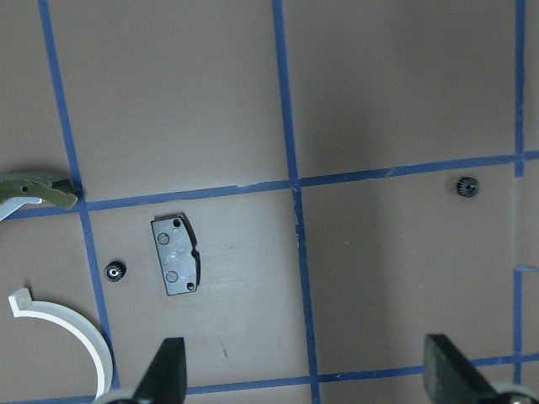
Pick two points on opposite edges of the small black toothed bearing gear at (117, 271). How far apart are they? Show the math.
Actual span ≈ 2.3 cm
Opposite edges: (104, 271), (125, 271)
Span in the image = 125 - 104 = 21 px
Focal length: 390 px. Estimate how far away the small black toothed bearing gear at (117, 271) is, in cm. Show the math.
Depth = focal length * actual span / span in the image = 390 * 2.3 / 21 = 42.7 cm
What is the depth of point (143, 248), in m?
0.45
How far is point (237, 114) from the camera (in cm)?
41.9
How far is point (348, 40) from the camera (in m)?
0.40
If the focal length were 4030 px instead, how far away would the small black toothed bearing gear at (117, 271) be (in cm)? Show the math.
Depth = focal length * actual span / span in the image = 4030 * 2.3 / 21 = 441.4 cm
